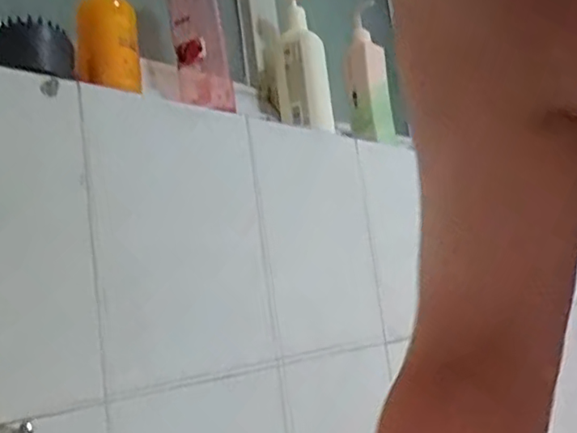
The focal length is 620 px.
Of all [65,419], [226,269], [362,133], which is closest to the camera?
[65,419]

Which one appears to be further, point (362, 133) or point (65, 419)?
point (362, 133)

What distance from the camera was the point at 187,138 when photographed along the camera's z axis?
655 millimetres

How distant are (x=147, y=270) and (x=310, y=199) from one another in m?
0.27

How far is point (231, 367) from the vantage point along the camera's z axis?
0.61 metres

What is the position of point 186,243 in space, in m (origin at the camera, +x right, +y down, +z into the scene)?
(-0.101, 0.027, 0.618)

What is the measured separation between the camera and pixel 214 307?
62.2 cm

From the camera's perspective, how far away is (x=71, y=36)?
2.075 feet

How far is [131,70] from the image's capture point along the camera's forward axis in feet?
2.14

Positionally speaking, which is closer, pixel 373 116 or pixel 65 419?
pixel 65 419

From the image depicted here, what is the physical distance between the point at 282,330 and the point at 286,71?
1.264 ft

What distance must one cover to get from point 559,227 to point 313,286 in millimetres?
434

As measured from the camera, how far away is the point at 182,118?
0.67 meters

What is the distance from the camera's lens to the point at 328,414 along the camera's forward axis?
699 millimetres

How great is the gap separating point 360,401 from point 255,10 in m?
0.59

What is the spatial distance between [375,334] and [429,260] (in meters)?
0.43

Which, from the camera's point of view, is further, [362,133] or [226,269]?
[362,133]

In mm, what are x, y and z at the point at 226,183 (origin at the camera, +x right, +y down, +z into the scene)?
(-67, -36, 676)

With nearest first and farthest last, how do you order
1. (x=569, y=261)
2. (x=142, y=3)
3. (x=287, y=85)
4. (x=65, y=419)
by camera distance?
(x=569, y=261), (x=65, y=419), (x=142, y=3), (x=287, y=85)

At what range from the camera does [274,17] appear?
978 mm

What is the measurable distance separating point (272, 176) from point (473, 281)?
0.40m

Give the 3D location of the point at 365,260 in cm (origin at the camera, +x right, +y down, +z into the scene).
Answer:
(10.2, 5.8, 81.9)

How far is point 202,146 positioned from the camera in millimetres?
665
